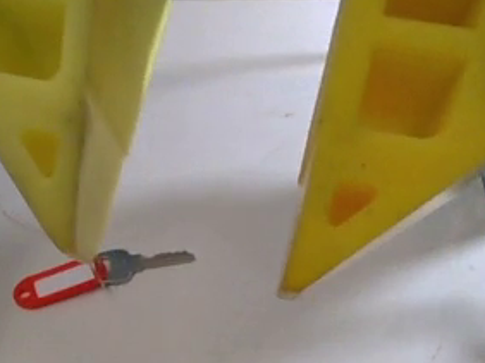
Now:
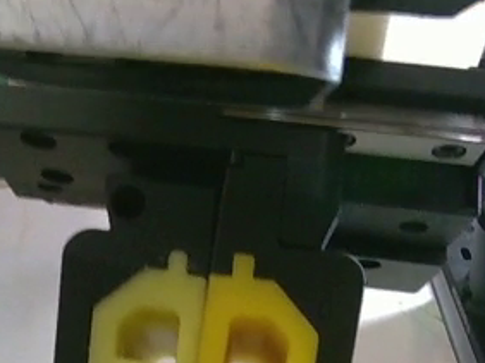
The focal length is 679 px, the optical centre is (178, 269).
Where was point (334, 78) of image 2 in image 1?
out of view
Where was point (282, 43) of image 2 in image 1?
out of view
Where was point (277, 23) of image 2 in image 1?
out of view
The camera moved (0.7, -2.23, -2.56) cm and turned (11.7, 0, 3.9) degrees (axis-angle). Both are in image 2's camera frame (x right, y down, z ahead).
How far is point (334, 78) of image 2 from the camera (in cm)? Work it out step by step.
In image 1: out of view, so can't triangulate
Estimated depth ~ 6.2 cm
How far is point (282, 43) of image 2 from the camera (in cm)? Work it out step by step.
In image 1: out of view, so can't triangulate
Estimated depth ~ 5.7 cm
